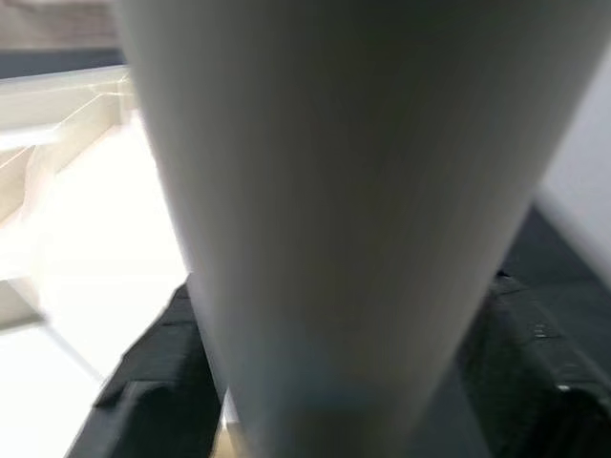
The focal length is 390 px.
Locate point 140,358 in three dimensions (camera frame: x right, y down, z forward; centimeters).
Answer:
(-2.7, 2.2, 6.3)

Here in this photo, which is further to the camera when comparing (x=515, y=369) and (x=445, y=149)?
(x=515, y=369)

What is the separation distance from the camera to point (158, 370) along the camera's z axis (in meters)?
0.060

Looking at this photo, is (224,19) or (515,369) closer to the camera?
(224,19)

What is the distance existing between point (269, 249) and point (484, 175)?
0.029m

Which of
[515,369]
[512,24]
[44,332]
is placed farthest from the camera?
[44,332]

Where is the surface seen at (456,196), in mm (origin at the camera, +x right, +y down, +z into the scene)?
(19, -3, 47)

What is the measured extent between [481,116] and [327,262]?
25 millimetres

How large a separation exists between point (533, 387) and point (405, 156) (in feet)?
0.150

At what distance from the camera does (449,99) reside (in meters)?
0.040

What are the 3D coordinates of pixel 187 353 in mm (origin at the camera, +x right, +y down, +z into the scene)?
(-19, 21, 63)

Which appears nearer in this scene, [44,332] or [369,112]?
[369,112]

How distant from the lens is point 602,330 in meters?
0.244

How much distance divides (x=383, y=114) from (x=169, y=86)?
0.025 m

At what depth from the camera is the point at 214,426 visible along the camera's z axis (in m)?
0.071

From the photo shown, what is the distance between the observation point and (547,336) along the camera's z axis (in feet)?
0.207

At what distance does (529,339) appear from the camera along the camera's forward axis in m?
0.062

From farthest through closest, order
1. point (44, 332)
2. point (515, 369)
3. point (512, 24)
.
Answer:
1. point (44, 332)
2. point (515, 369)
3. point (512, 24)

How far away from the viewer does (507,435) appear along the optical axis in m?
0.065

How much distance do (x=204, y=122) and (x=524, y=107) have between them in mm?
37

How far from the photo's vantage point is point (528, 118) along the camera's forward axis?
0.044m

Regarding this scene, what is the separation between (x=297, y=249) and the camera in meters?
0.051

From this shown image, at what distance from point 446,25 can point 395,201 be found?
19 mm
